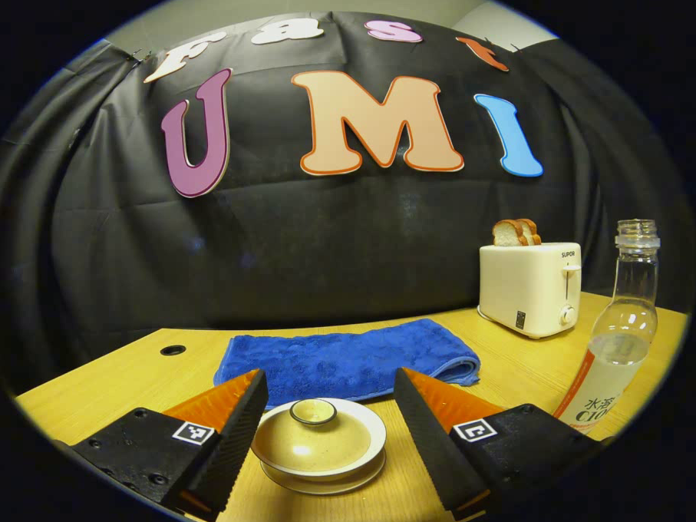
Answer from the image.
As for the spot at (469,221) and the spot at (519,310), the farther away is the spot at (469,221).
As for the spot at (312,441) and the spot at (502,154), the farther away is the spot at (502,154).
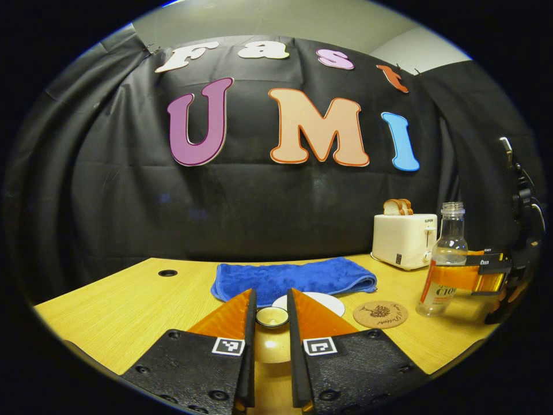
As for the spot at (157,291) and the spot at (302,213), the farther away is the spot at (302,213).
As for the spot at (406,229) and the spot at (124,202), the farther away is the spot at (124,202).
